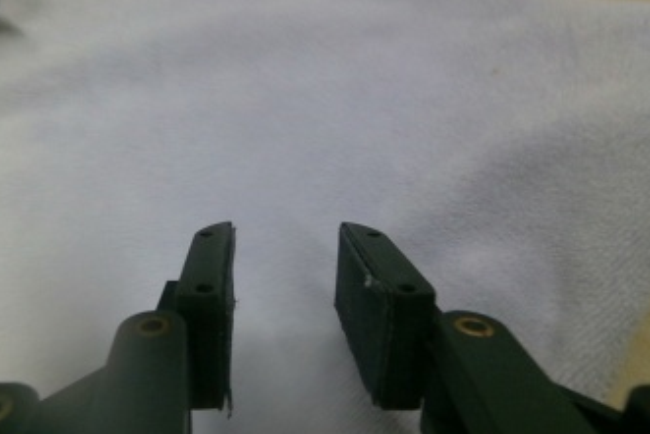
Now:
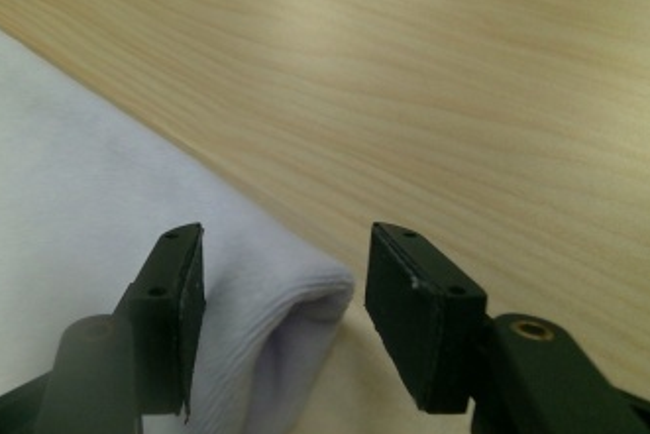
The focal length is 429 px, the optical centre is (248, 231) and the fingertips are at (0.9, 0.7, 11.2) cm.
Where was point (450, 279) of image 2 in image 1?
out of view
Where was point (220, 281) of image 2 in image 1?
[483, 191]
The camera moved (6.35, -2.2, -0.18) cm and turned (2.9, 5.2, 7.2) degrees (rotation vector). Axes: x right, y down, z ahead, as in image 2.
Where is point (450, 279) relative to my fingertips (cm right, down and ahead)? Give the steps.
Same point in image 1: out of view, so can't triangulate
Depth ≈ 7.5 cm
Right of the camera = (x − centre x) × depth ÷ focal length = (450 − 248) × 7.5 ÷ 429 = 3.5 cm
Down from the camera = (y − centre y) × depth ÷ focal length = (279 − 231) × 7.5 ÷ 429 = 0.8 cm
Offset = (right, down, depth) − fingertips = (3.5, 0.8, 7.5) − (0.9, 0.7, 11.2) = (2.6, 0.1, -3.7) cm
If I closed now, would that point be between the fingertips? maybe
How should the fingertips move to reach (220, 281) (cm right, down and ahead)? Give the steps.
Same point in image 1: (483, 191)
Lens distortion: small
Corrected for the turn = (483, 191) rotated by (-2.9, -5.2, -7.2) degrees = (429, 189)
Disparity in x = 429 − 220 = 209 px
Pixels from centre = 429 − 248 = 181 px
Depth = (focal length × move right − pixels from centre × move ahead) ÷ disparity = (429 × 6.35 − 181 × (-0.18)) ÷ 209 = (2724.15 − (-32.58)) ÷ 209 = 2756.73 ÷ 209 = 13.2 cm
Right of the camera = (x − centre x) × depth ÷ focal length = (220 − 248) × 13.2 ÷ 429 = -0.9 cm
Down from the camera = (y − centre y) × depth ÷ focal length = (281 − 231) × 13.2 ÷ 429 = 1.5 cm
Offset = (right, down, depth) − fingertips = (-0.9, 1.5, 13.2) − (0.9, 0.7, 11.2) = (-1.8, 0.8, 2.0) cm
If I closed now, would that point be between the fingertips? no
